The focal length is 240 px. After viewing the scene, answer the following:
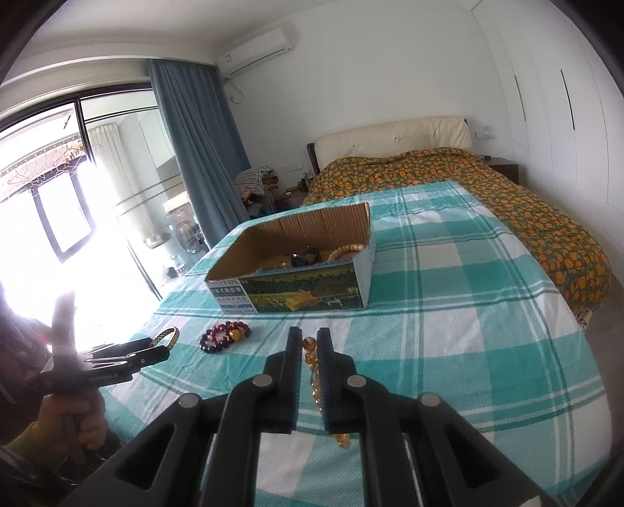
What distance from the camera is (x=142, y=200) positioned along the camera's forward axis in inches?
103.77

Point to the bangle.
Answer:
[168,335]

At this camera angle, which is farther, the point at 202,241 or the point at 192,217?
the point at 192,217

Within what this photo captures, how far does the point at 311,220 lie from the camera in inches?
19.64

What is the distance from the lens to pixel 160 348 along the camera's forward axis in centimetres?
22.8

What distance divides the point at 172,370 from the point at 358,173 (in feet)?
6.962

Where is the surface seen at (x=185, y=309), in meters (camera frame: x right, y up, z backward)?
(-0.288, -0.094, -0.511)

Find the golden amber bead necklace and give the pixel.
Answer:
[316, 374]

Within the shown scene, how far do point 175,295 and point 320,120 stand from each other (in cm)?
240.9

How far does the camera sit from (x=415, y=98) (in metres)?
1.807

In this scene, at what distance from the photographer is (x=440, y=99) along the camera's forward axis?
67.82 inches

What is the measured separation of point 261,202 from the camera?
98.99 inches

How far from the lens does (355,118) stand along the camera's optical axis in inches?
83.54

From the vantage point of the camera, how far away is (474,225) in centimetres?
42.0

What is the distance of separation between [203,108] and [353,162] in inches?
65.19

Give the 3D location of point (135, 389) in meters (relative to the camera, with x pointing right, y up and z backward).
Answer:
(-0.316, -0.220, -0.314)

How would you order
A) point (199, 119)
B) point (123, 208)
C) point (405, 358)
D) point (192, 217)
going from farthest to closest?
1. point (192, 217)
2. point (199, 119)
3. point (123, 208)
4. point (405, 358)

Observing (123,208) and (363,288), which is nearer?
(363,288)

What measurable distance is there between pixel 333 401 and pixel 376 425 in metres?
0.020
